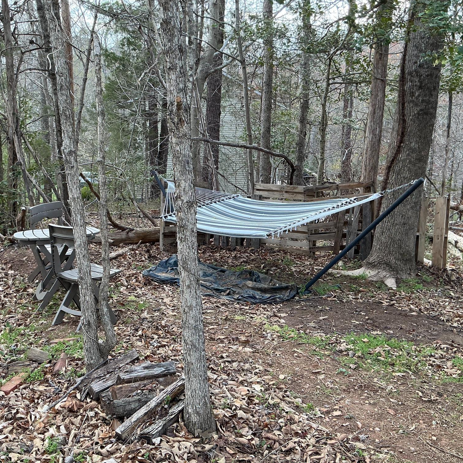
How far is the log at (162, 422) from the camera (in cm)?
255.8
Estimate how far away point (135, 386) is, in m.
2.840
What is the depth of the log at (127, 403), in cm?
267.5
